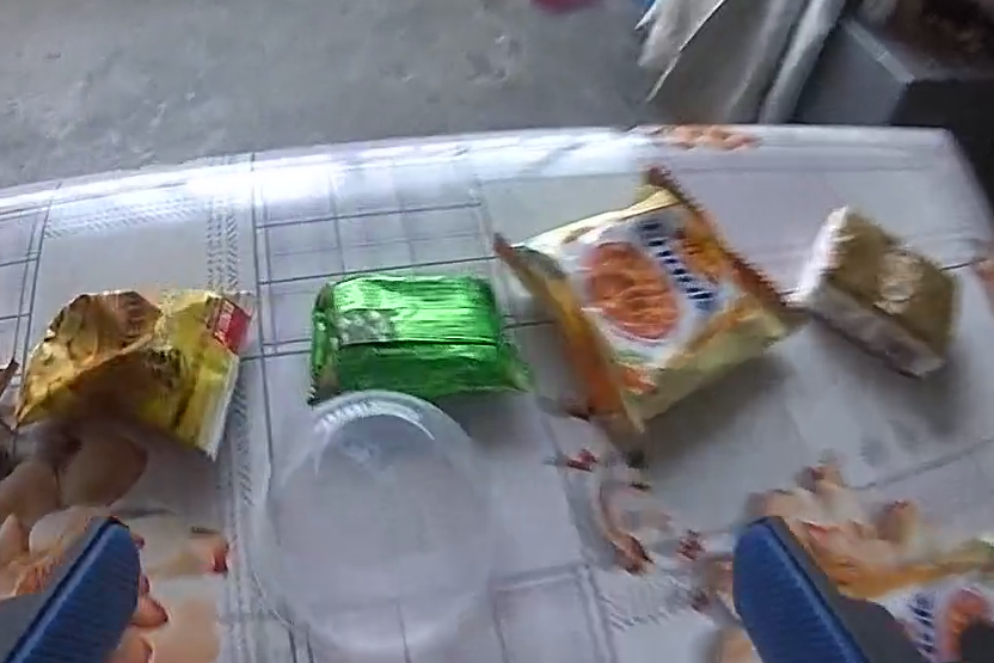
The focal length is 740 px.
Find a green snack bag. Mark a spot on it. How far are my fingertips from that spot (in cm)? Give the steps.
Where the fingertips would meet: pixel (424, 520), depth ≈ 13.1 cm
Green snack bag: pixel (429, 338), depth ≈ 25.4 cm
Forward = object depth - fingertip depth = 25.4 - 13.1 = 12.3 cm
Right of the fingertips ≈ 0.1 cm
Down from the fingertips ≈ -3.1 cm
Total distance = √(forward² + right² + down²) = √(12.3² + 0.1² + (-3.1)²) = 12.7 cm
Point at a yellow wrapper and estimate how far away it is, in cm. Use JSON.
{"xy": [151, 360], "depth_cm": 22.9}
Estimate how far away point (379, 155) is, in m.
0.34
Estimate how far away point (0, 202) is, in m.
0.31
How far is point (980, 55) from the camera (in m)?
0.63
